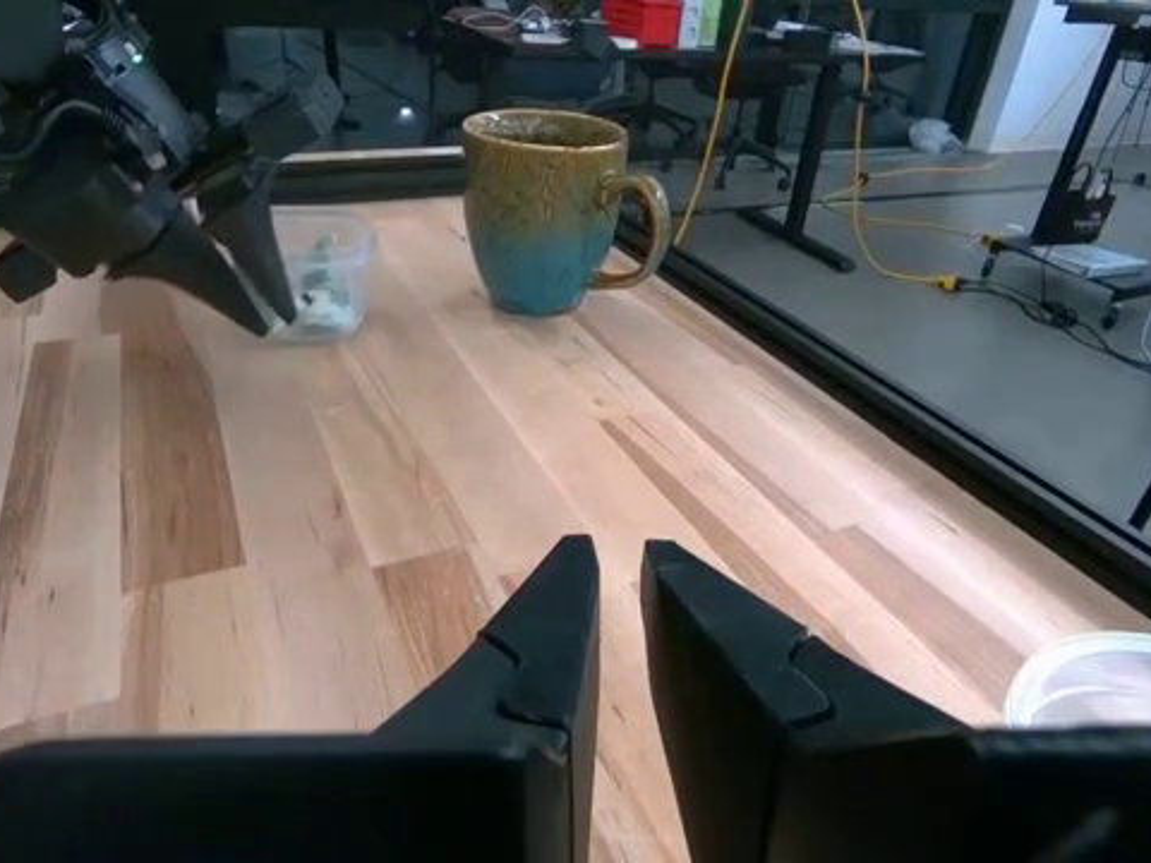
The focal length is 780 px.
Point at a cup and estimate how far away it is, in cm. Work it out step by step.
Location: (550, 180)
Edges: (466, 214), (667, 207)
Apparent size = √((667 − 466)² + (214 − 207)²) = 201 px
True size ≈ 12.2 cm
Depth = focal length × true size / apparent size = 780 × 12.2 / 201 = 47.3 cm
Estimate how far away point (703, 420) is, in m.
0.42
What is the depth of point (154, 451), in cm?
36.4
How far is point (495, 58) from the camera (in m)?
2.33
